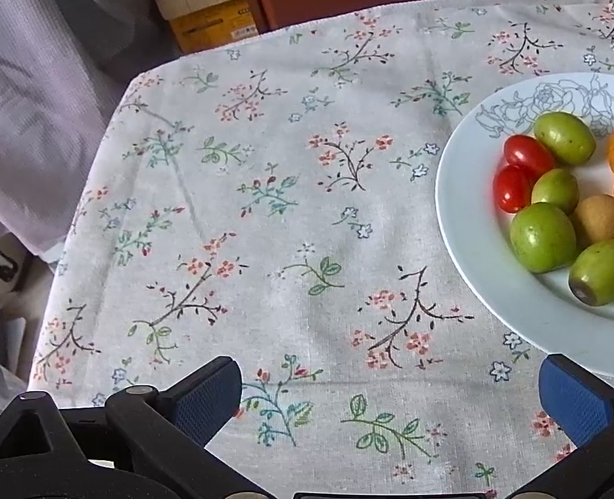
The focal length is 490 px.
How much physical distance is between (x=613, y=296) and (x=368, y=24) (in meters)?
0.281

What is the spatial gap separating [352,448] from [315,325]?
0.209 ft

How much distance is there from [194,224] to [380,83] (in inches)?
6.14

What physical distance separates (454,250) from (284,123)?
0.162m

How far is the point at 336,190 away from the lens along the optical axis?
0.282 m

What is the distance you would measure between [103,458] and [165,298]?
18.6 cm

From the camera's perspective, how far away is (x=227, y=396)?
127 millimetres

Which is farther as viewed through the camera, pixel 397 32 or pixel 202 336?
pixel 397 32

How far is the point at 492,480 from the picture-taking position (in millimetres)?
172

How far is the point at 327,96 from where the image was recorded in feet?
1.084

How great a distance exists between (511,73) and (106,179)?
0.982 feet

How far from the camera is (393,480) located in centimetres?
18.5

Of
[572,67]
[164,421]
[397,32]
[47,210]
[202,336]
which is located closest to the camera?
[164,421]

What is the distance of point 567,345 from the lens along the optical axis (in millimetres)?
180

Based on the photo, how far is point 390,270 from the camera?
24.3 cm

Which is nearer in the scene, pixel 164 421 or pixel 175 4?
pixel 164 421

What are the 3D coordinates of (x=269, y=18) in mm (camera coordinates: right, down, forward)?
(-37, -194, 383)

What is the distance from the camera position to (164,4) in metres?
0.488

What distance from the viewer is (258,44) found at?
0.383 m

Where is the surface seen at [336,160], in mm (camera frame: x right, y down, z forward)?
(18, -54, 296)

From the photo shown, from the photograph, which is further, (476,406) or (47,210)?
(47,210)

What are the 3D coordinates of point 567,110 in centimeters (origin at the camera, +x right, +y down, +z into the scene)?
(15.5, -8.6, 25.8)

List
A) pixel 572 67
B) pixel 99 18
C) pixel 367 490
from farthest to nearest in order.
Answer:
pixel 99 18
pixel 572 67
pixel 367 490
